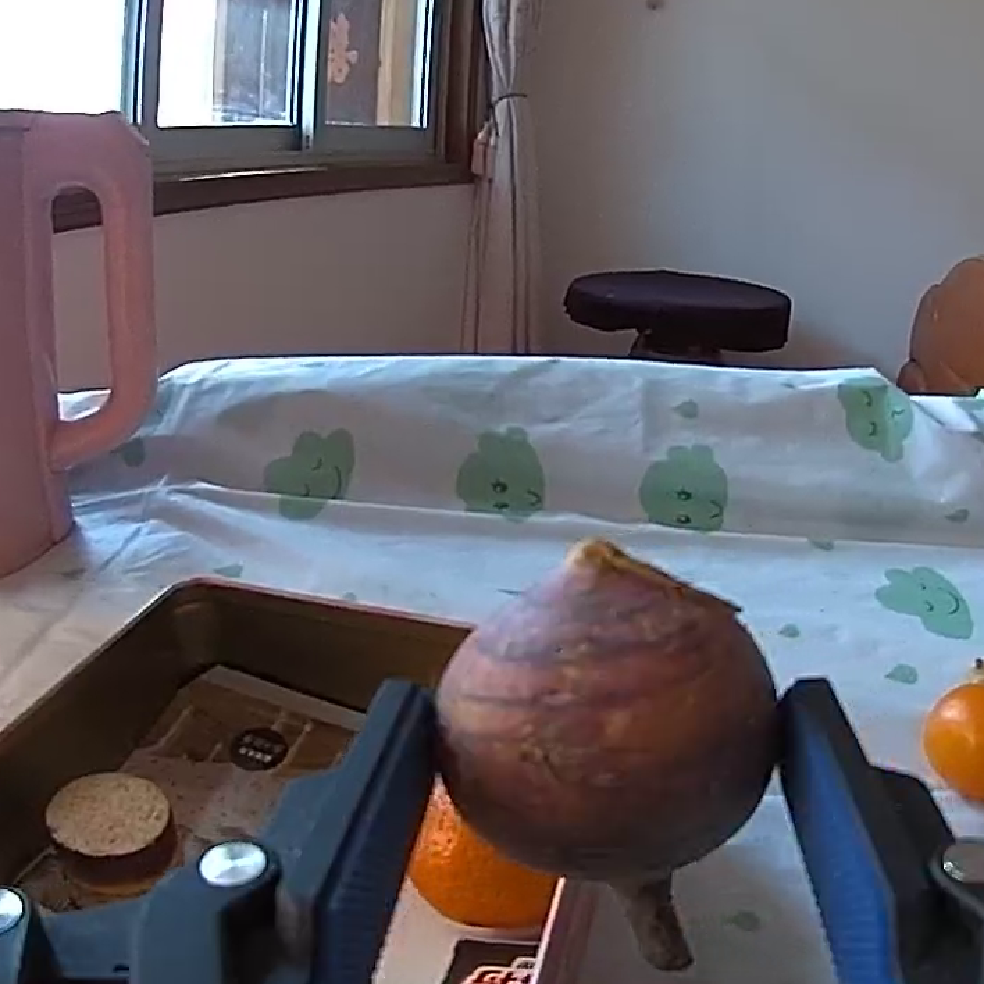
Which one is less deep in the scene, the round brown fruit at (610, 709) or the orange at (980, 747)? the round brown fruit
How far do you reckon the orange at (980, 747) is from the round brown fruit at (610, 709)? 18.5 centimeters
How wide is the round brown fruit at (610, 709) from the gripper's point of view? 4.5 centimeters
